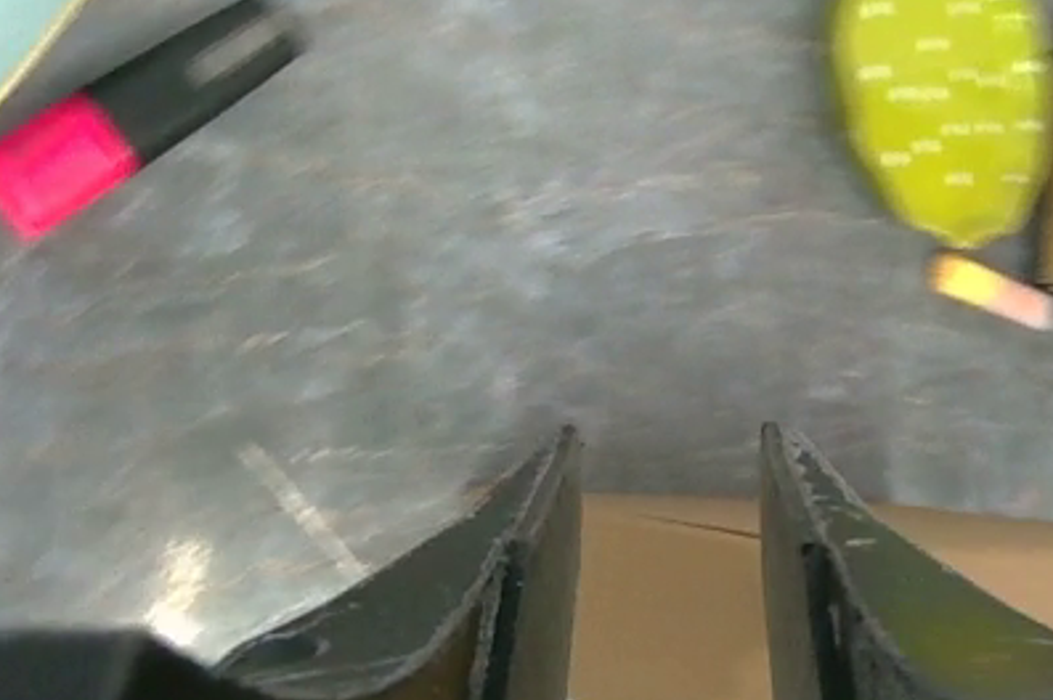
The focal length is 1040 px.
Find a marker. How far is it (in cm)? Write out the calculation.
Location: (115, 128)
Edge pixels: (114, 72), (164, 150)
Span in the image = sqrt((164 - 114)^2 + (150 - 72)^2) = 93 px
Physical span: about 2.6 cm
Distance from the camera = focal length * physical span / span in the image = 1040 * 2.6 / 93 = 29.1 cm
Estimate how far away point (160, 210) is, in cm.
32.2
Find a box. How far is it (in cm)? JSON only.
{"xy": [669, 645], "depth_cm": 30.3}
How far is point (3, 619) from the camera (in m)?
0.291
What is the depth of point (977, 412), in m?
0.621
